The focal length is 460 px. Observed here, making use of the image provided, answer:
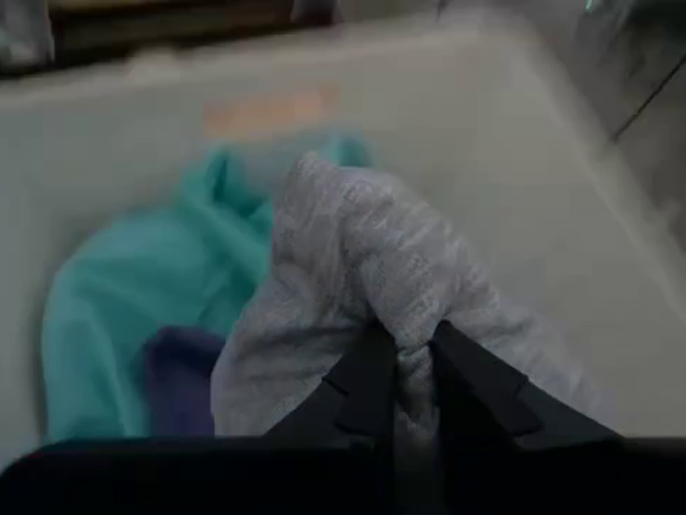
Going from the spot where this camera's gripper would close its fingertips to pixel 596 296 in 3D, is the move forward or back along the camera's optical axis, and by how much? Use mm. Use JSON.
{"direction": "forward", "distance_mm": 142}

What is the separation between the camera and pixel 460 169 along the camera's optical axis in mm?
334

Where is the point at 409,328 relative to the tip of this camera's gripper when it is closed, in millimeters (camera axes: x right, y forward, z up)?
(-2, -13, 4)

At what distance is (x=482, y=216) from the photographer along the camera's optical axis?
323mm

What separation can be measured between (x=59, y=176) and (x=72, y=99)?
0.05m

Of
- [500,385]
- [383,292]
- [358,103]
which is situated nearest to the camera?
[500,385]

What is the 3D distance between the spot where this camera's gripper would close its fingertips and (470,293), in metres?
0.02

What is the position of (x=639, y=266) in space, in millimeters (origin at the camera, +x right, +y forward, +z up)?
(148, 223, -5)

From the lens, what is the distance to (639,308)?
22.7cm

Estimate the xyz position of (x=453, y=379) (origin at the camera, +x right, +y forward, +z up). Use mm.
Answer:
(19, 80, -21)

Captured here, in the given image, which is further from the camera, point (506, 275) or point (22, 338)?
point (506, 275)

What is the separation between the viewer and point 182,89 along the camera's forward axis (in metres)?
0.24

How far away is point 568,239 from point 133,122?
0.804 feet

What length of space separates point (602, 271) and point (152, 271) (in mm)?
253

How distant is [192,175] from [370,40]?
0.13 m

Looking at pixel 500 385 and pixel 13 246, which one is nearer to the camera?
pixel 500 385

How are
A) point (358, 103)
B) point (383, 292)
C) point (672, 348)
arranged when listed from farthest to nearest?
point (358, 103) > point (672, 348) > point (383, 292)

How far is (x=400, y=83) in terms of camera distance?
0.28 meters

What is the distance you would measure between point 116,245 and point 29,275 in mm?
45

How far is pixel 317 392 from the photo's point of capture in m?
0.07

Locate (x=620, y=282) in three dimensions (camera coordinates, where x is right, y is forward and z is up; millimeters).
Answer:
(146, 235, -13)

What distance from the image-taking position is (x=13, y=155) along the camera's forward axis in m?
0.23

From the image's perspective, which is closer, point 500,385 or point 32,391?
point 500,385

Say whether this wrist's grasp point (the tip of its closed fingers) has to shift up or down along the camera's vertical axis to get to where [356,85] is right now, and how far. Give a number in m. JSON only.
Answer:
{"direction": "up", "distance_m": 0.120}

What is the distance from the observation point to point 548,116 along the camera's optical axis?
0.850 ft

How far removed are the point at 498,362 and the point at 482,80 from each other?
10.05 inches

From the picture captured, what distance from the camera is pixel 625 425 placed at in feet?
0.82
